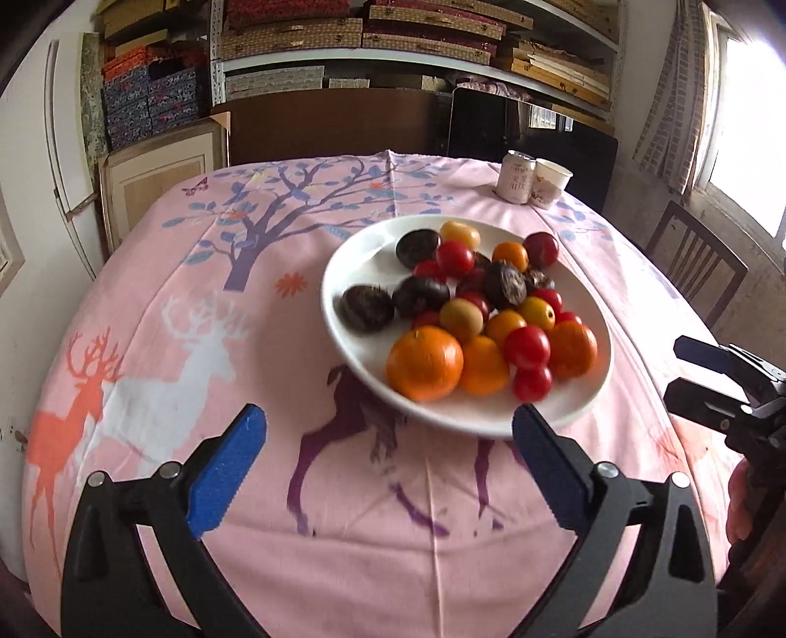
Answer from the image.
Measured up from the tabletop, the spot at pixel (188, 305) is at zero centimetres.
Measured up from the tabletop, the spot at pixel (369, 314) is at three centimetres.
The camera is eighteen centimetres above the tabletop.
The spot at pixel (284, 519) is zero centimetres above the tabletop.
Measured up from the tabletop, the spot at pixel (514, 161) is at seven centimetres.
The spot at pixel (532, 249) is four centimetres above the tabletop.
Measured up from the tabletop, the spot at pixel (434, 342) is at five centimetres.
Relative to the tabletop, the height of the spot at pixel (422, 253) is three centimetres.
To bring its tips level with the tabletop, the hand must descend six centimetres.
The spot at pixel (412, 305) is four centimetres above the tabletop.
